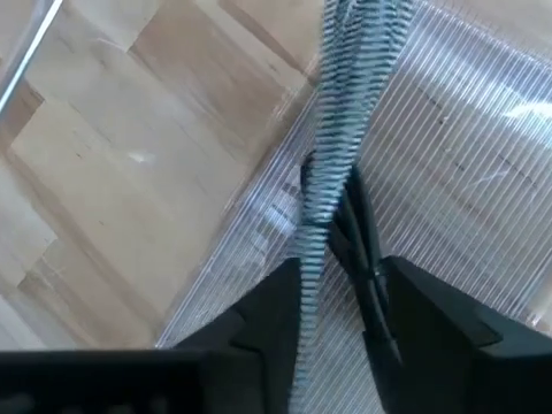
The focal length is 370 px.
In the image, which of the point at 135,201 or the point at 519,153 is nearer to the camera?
the point at 519,153

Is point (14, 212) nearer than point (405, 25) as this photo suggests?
No

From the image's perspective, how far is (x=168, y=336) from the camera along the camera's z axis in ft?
0.57

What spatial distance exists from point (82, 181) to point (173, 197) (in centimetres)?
4.9

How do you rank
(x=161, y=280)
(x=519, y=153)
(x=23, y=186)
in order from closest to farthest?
1. (x=519, y=153)
2. (x=161, y=280)
3. (x=23, y=186)

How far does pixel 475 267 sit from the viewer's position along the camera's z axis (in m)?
0.14

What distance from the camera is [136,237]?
0.18m

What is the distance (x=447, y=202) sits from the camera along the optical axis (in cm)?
14.5

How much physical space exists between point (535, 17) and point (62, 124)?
21.8 centimetres

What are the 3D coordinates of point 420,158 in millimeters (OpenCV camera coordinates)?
(60, -20, 148)

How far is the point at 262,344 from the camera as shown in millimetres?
59

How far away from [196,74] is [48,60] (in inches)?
3.18

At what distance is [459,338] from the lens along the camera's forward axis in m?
0.06

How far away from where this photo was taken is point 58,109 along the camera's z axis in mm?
194

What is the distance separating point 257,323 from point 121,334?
5.52 inches

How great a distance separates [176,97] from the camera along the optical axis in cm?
17.7

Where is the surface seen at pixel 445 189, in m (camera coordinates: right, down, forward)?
(0.069, -0.007, 0.145)
